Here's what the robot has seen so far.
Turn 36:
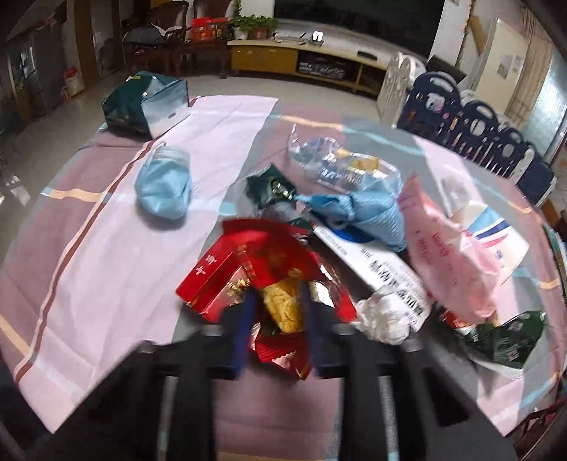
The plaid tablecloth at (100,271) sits 0.15 m from the camera.
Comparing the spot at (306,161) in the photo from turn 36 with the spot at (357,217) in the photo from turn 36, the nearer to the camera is the spot at (357,217) in the photo from turn 36.
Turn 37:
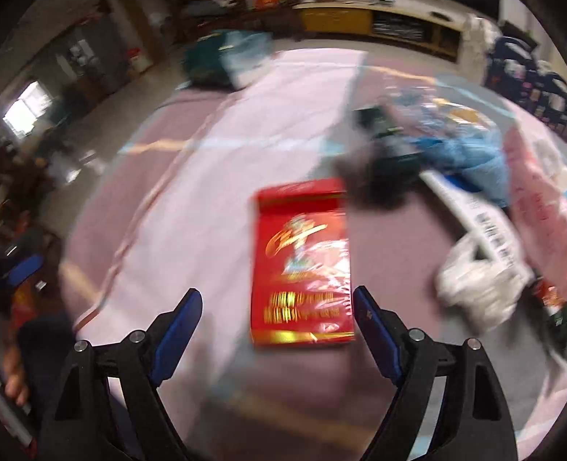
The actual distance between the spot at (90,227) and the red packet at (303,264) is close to 0.28 m.
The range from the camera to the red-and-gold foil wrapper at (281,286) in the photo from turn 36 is 0.11 m.
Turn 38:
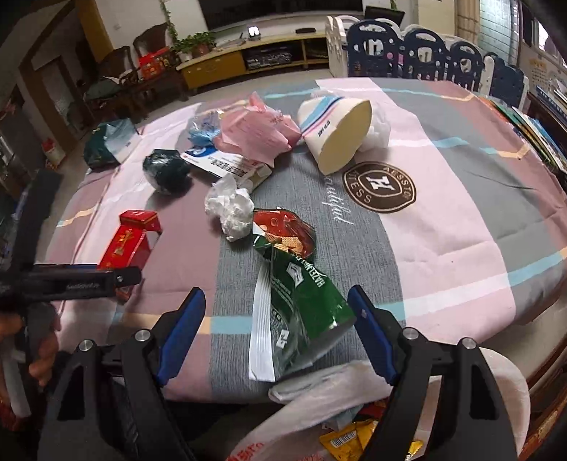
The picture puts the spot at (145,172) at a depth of 0.23 m.
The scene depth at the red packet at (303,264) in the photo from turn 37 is 0.12 m.
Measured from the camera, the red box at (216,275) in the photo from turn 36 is 0.14 m away.
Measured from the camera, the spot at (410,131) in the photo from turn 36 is 1.18 m away.
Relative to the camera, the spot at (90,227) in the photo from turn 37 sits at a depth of 0.21 m.
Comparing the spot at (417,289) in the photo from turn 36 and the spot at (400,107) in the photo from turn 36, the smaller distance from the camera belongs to the spot at (417,289) in the photo from turn 36.
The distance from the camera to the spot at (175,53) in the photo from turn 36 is 1.51 m.
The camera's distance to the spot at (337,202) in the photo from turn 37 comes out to 0.13 m.
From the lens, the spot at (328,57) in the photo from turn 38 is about 1.54 m away.
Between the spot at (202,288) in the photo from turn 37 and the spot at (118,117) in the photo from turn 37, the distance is 2.84 m.
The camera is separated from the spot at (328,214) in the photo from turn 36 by 0.18 m.
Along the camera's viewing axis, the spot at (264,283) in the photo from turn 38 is 0.18 m out.
